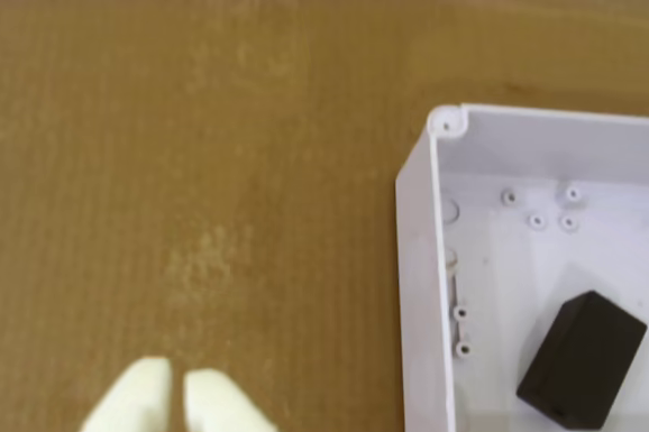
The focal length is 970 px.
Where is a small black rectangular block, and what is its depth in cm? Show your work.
Position in the image: (583, 359)
Opposite edges: (552, 420), (615, 304)
Span in pixels = sqrt((615 - 552)^2 + (420 - 304)^2) = 132 px
Actual span ≈ 3.4 cm
Depth = focal length * actual span / span in pixels = 970 * 3.4 / 132 = 25.0 cm
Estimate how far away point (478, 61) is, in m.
0.272
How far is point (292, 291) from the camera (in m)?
0.256
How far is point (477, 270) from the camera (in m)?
0.258
